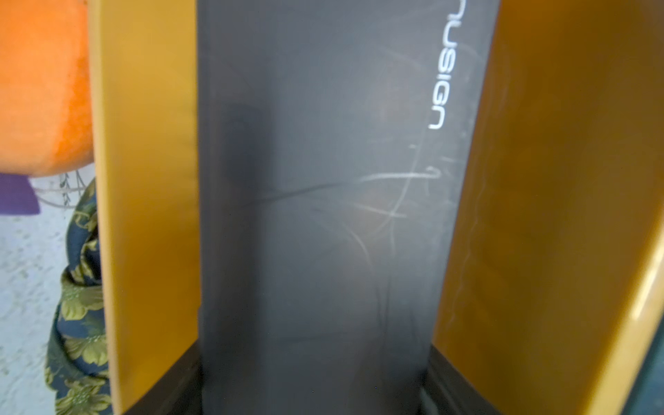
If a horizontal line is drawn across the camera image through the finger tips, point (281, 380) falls below it.
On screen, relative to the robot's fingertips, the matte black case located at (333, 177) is higher.
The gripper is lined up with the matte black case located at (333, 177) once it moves 4 mm right and 68 mm up.
